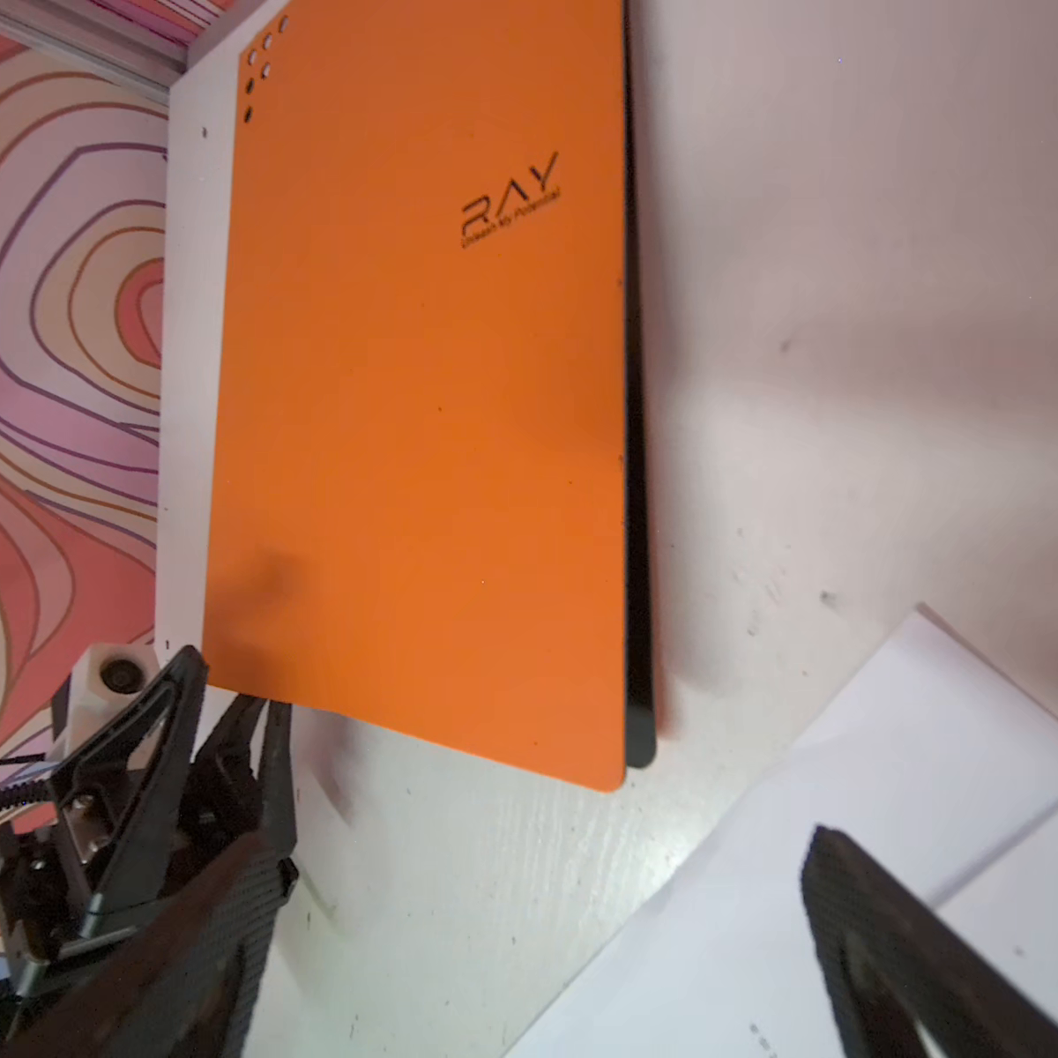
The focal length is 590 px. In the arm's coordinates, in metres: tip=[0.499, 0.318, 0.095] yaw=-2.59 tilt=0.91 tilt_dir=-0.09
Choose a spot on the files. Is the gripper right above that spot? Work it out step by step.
Files: at (910, 825)
Spot straight below the gripper: (744, 749)
Offset right in the picture ≈ 0.036 m
Offset up in the picture ≈ -0.007 m
Picture right, in the arm's axes = (cos(yaw), sin(yaw)) = (cos(-2.59), sin(-2.59)) = (-0.852, -0.524)
Picture up, in the arm's axes = (-sin(yaw), cos(yaw)) = (0.524, -0.852)
Move = offset right × picture right + offset up × picture up = 0.036 × (-0.852, -0.524) + (-0.007) × (0.524, -0.852) = (-0.034, -0.013) m
New position = tip + move = (0.499, 0.318) + (-0.034, -0.013) = (0.465, 0.305) m
Distance to move = √((-0.034)² + (-0.013)²) = 0.036 m
Lined up (within 0.02 m)? 0.036 ≥ 0.02, so no
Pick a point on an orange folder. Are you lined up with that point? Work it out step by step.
Orange folder: at (416, 413)
Spot straight below the gripper: (744, 749)
Offset right in the picture ≈ -0.110 m
Offset up in the picture ≈ 0.091 m
Picture right, in the arm's axes = (cos(yaw), sin(yaw)) = (cos(-2.59), sin(-2.59)) = (-0.852, -0.524)
Picture up, in the arm's axes = (-sin(yaw), cos(yaw)) = (0.524, -0.852)
Move = offset right × picture right + offset up × picture up = -0.110 × (-0.852, -0.524) + 0.091 × (0.524, -0.852) = (0.141, -0.020) m
New position = tip + move = (0.499, 0.318) + (0.141, -0.020) = (0.640, 0.298) m
Distance to move = √(0.141² + (-0.020)²) = 0.142 m
Lined up (within 0.02 m)? 0.142 ≥ 0.02, so no
